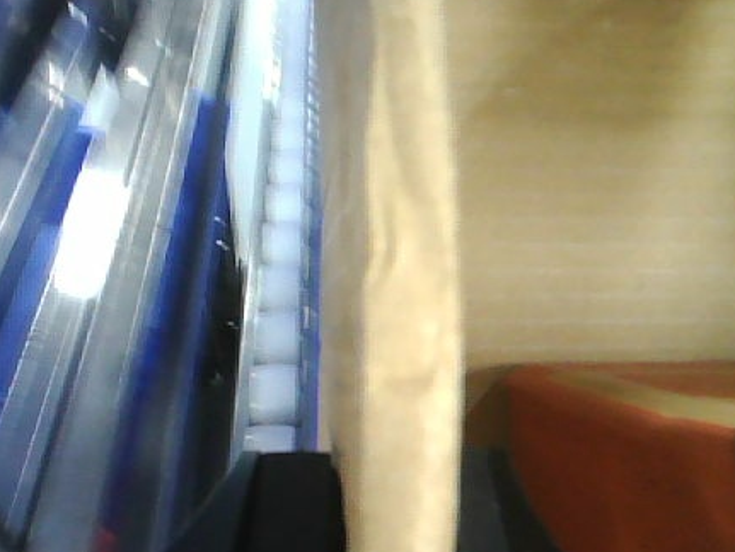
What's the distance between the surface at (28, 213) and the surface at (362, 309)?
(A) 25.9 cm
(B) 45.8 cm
(B)
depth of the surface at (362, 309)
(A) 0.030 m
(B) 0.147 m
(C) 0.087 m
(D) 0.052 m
(C)
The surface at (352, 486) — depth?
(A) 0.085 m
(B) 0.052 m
(A)
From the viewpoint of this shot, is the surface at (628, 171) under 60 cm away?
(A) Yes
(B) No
(A)
